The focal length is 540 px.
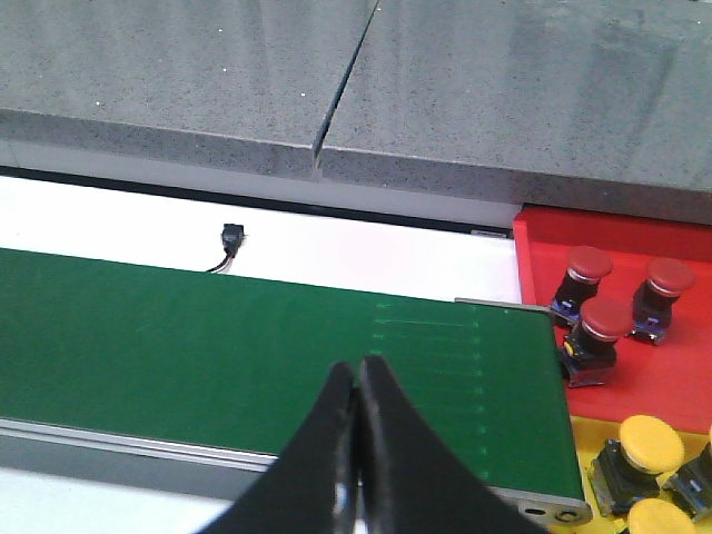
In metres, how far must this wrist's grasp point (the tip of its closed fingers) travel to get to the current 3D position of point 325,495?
0.050

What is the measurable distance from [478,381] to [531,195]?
0.791 ft

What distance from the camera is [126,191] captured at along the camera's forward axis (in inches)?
25.44

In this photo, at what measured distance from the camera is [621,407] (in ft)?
1.448

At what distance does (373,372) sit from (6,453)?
38.7 cm

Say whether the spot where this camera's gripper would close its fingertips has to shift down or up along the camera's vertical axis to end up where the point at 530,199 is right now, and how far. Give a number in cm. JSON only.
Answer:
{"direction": "up", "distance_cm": 8.8}

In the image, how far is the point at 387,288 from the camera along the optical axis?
54.2 centimetres

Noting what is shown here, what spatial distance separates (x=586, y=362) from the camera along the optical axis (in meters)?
0.434

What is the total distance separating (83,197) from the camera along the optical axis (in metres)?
0.636

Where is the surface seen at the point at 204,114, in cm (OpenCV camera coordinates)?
(-16.9, -15.3, 59.3)

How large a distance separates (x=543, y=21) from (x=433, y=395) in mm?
677

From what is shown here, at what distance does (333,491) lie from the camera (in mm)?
69

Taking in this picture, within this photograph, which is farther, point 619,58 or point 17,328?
point 619,58

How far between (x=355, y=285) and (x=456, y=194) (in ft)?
0.466

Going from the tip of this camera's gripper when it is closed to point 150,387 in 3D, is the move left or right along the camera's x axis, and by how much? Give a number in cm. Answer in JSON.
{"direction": "left", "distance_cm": 14.2}

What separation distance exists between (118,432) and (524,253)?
38.8cm

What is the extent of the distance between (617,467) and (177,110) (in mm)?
528

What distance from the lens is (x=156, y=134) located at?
22.71 inches

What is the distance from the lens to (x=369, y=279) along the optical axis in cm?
55.0

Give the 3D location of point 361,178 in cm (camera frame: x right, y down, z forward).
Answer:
(0.1, -8.1, 57.2)

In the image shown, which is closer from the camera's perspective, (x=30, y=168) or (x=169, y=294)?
(x=169, y=294)

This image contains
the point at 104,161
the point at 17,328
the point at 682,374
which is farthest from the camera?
the point at 104,161

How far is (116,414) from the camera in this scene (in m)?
0.356

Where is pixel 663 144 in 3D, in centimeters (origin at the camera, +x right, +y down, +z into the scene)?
(31.6, -11.6, 57.3)

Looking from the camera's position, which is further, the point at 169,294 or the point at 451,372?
the point at 169,294

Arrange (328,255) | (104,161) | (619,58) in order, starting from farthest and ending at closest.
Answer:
1. (619,58)
2. (104,161)
3. (328,255)

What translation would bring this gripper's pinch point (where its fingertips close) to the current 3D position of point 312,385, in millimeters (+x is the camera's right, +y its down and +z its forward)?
(-34, 58, 258)
